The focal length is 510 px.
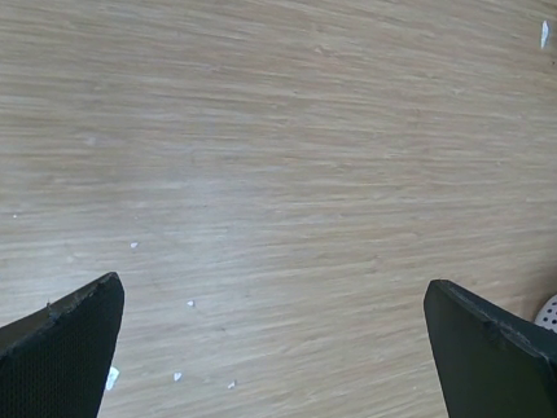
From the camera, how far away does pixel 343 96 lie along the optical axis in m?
0.410

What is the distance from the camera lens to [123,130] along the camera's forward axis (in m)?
0.324

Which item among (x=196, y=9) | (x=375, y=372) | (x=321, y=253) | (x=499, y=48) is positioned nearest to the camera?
(x=196, y=9)

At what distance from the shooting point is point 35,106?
0.974 feet

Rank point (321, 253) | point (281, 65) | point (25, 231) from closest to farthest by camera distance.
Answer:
point (25, 231) → point (281, 65) → point (321, 253)

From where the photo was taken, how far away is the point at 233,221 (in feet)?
1.219

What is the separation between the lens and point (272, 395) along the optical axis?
0.407 m

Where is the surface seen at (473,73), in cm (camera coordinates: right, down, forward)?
(18.8, -13.1, 48.6)

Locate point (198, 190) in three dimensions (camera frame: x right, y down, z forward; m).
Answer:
(-0.055, -0.012, 0.355)

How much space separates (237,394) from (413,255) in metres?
0.204

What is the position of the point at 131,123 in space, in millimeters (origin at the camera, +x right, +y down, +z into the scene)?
(-93, -54, 326)

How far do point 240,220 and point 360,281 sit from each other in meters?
0.132

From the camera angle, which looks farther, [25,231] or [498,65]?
[498,65]

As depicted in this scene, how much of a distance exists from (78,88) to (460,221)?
36.7cm

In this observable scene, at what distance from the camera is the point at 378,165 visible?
43.7 cm

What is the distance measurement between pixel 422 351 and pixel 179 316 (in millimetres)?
260

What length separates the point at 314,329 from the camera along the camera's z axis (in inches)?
16.55

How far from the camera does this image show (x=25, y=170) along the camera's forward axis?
298 mm

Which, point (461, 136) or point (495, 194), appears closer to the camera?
point (461, 136)

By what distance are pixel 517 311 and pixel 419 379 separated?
16.1 centimetres

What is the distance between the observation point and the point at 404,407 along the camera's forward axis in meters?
0.490

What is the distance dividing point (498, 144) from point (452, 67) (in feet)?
0.334

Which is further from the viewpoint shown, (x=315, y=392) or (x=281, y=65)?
(x=315, y=392)
